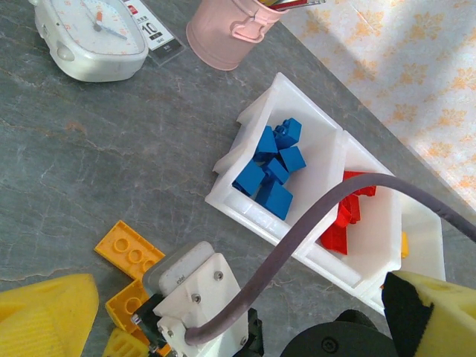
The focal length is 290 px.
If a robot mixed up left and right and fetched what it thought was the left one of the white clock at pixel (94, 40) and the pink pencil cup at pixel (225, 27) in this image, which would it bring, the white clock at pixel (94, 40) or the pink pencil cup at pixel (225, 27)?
the pink pencil cup
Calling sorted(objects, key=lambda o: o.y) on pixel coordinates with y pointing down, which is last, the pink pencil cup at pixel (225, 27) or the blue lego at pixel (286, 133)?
the blue lego
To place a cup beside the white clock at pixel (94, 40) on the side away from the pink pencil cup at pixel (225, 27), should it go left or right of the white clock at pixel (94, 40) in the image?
left
